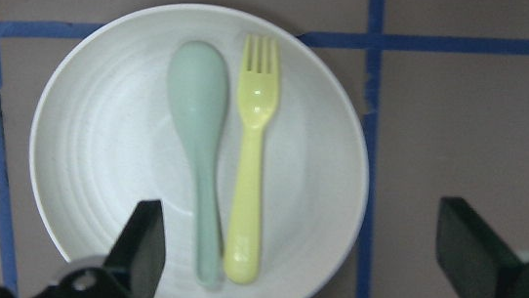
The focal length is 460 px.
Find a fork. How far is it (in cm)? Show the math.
Position in the image: (260, 74)
Endpoints: (243, 283), (262, 36)
Span in the image = sqrt((262 - 243)^2 + (283 - 36)^2) = 248 px
Physical span ≈ 15.6 cm
Depth = focal length * physical span / span in the image = 460 * 15.6 / 248 = 28.9 cm
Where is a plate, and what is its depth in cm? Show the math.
Position in the image: (105, 150)
Endpoints: (55, 69), (348, 253)
Span in the image = sqrt((348 - 55)^2 + (253 - 69)^2) = 346 px
Physical span ≈ 20.1 cm
Depth = focal length * physical span / span in the image = 460 * 20.1 / 346 = 26.7 cm
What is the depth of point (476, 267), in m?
0.12
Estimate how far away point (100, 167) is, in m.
0.29
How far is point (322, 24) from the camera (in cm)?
28.3
